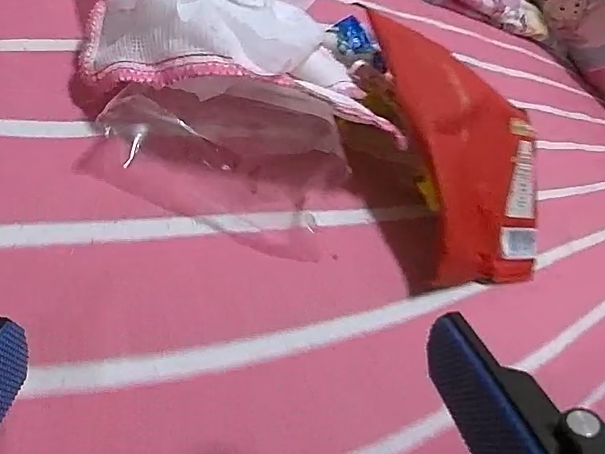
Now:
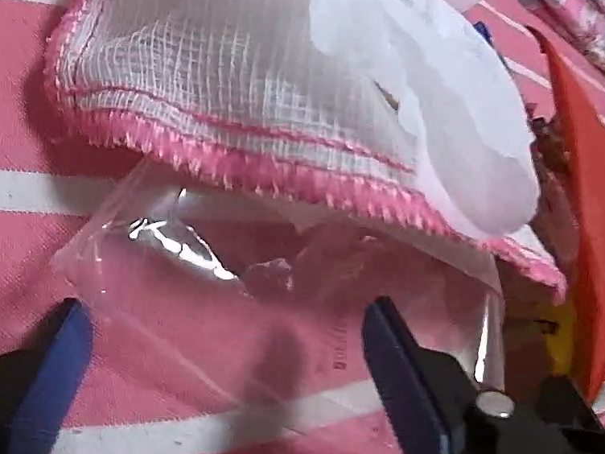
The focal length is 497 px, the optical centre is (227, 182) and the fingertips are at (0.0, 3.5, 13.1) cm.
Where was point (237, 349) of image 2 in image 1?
[196, 186]
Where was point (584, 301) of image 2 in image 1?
[424, 149]
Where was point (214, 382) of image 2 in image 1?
[185, 200]
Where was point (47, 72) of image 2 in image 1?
[81, 71]
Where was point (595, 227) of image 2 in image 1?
[415, 96]
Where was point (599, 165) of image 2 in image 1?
[412, 58]
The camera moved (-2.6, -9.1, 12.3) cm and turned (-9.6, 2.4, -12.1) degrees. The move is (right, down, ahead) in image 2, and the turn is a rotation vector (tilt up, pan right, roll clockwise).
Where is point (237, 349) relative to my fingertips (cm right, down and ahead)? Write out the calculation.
Match in image 1: (196, 186)
Lens distortion: small
Without the rotation = (196, 186) rotated by (9.6, -2.4, 12.1) degrees = (183, 94)
Shift in y = 94 - 349 = -255 px
Pixels from centre = 94 - 182 = -88 px
Depth = (focal length * move down - pixels from centre * move ahead) / shift = (497 * (-9.1) - (-88) * 12.3) / (-255) = (-4522.7 - (-1082.4)) / (-255) = -3440.3 / (-255) = 13.5 cm
Right of the camera: about 0.3 cm
Down from the camera: about 4.7 cm
From the fingertips = (right, down, depth) - fingertips = (0.3, 4.7, 13.5) - (0.0, 3.5, 13.1) = (0.3, 1.2, 0.4) cm
Between the fingers? maybe
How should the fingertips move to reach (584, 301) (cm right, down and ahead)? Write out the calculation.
Match in image 1: (424, 149)
Lens distortion: too large to triangulate
Estimated depth: about 14.9 cm
Right of the camera: about 13.6 cm
Down from the camera: about 4.5 cm
From the fingertips = (right, down, depth) - fingertips = (13.6, 4.5, 14.9) - (0.0, 3.5, 13.1) = (13.6, 1.0, 1.8) cm
Between the fingers? no
